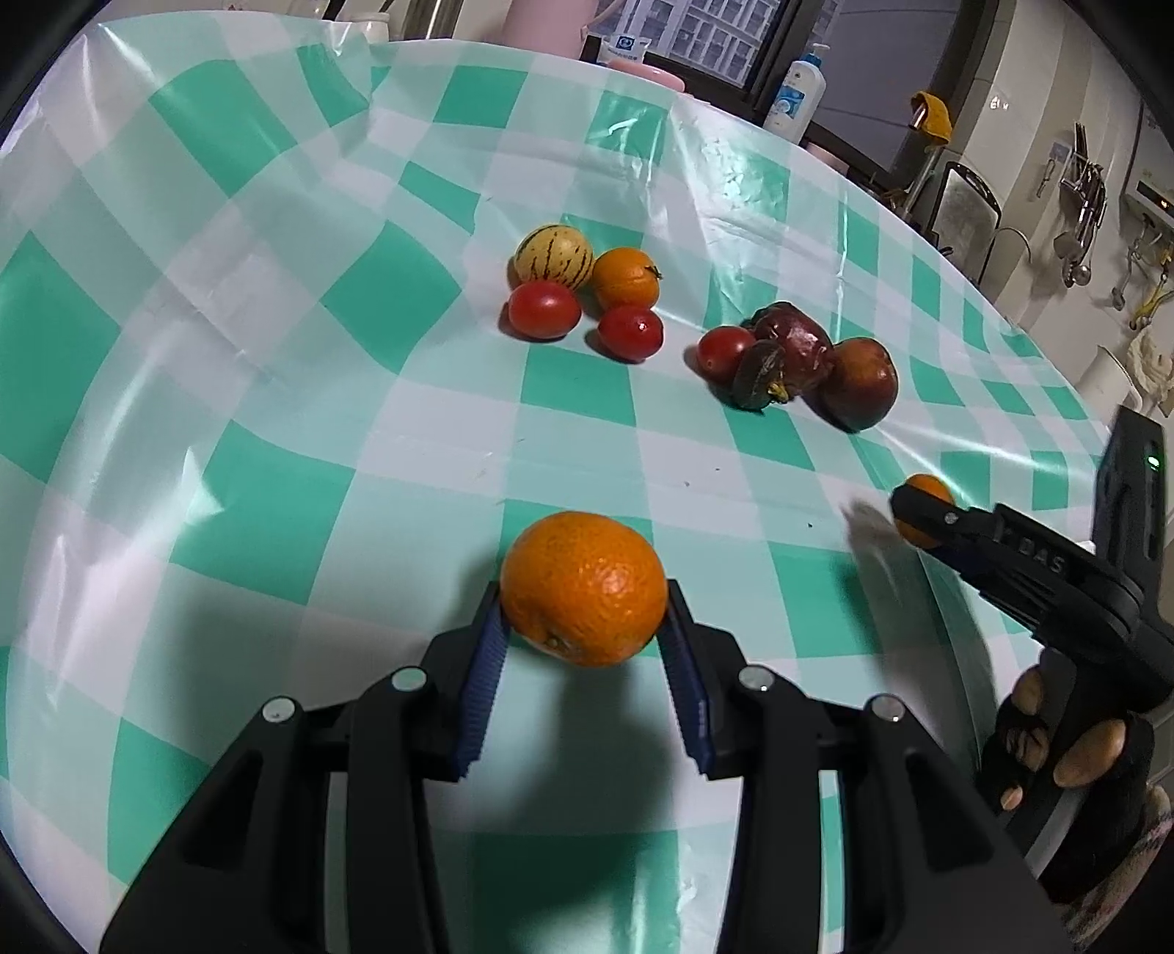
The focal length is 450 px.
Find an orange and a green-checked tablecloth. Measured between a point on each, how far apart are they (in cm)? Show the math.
Orange: pixel (584, 588), depth ≈ 9.6 cm
Green-checked tablecloth: pixel (294, 456), depth ≈ 14.3 cm
Offset in the image plane ≈ 11.2 cm
Depth offset = 14.3 - 9.6 = 4.7 cm
Total distance = √(offset in the image plane² + depth offset²) = √(11.2² + 4.7²) = 12.1 cm
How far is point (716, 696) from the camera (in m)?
0.07
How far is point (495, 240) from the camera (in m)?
0.25
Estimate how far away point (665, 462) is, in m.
0.20
